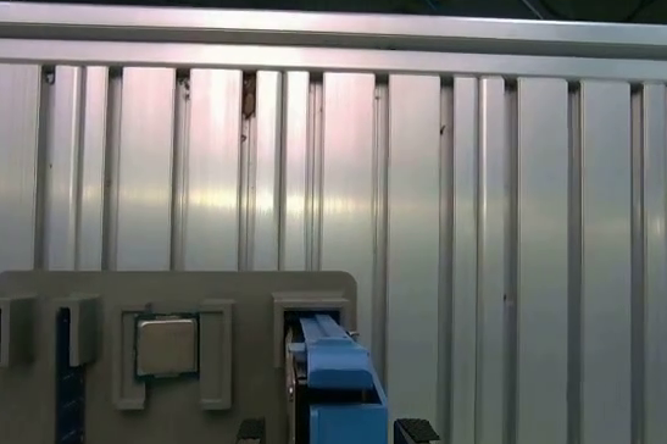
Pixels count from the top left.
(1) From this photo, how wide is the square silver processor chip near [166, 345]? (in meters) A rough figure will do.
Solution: 0.03 m.
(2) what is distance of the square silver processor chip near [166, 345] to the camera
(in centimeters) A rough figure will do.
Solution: 26 cm.
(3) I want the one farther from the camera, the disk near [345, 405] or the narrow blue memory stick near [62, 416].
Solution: The narrow blue memory stick.
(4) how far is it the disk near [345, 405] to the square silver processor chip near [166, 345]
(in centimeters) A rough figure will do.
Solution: 16 cm.
